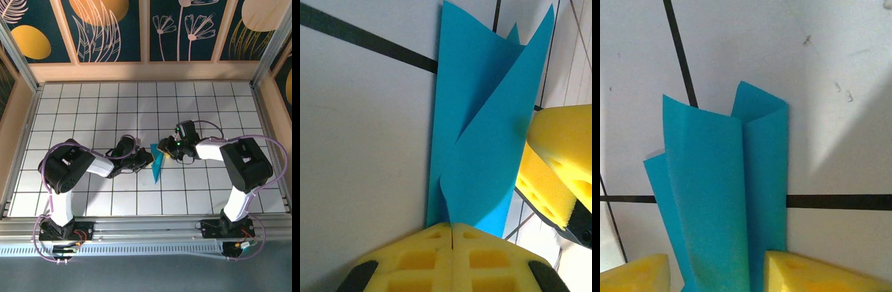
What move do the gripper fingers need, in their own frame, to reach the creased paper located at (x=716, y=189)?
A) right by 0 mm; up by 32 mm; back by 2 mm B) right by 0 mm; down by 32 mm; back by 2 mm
A) right by 0 mm; up by 32 mm; back by 2 mm
